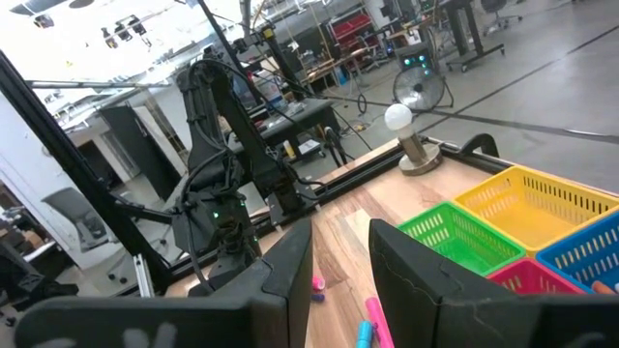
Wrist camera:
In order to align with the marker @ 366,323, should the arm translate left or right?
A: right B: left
A
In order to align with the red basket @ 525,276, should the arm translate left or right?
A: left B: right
B
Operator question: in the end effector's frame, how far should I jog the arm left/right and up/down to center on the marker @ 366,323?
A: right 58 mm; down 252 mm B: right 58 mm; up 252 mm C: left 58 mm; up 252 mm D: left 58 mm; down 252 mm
A
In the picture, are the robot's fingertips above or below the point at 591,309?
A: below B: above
B
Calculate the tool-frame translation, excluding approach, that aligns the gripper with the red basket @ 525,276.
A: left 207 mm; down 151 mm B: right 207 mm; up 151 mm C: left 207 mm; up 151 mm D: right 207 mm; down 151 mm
D
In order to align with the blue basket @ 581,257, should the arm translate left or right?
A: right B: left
A
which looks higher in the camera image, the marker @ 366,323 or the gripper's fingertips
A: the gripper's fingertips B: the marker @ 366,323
A
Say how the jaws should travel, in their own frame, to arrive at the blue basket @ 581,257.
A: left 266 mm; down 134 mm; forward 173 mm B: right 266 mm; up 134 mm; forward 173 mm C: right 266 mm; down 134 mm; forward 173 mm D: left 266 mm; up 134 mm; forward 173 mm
C
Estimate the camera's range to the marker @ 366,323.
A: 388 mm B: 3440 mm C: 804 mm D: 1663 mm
A
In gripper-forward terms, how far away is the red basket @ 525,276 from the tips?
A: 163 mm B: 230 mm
A
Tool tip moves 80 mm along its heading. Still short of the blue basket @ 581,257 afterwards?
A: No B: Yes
B
